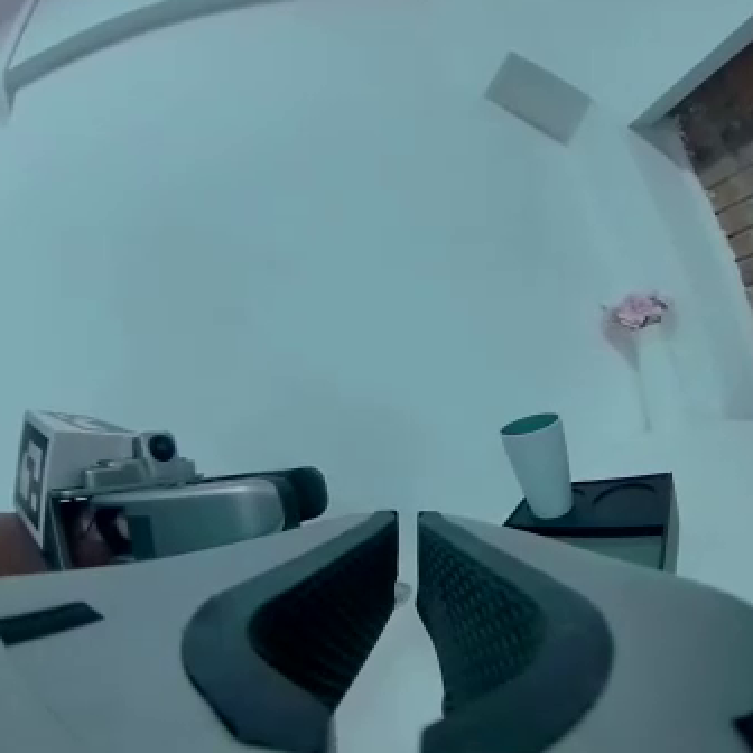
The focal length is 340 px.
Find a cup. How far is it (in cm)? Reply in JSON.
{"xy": [536, 465], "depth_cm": 37.2}
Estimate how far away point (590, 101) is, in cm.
59.8
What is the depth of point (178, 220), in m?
0.516
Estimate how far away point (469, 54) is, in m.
0.718
